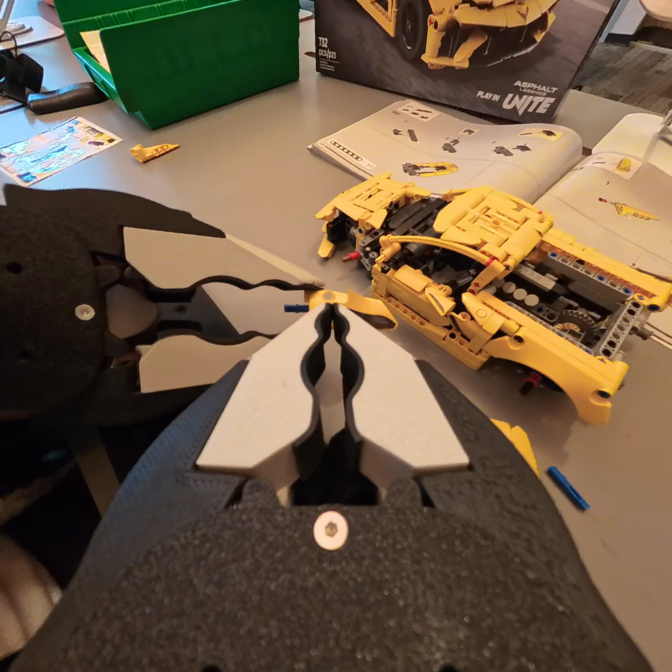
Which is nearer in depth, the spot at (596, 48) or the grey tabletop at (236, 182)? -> The grey tabletop at (236, 182)
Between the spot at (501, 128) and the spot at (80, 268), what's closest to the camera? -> The spot at (80, 268)
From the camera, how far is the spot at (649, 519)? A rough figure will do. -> About 159 mm
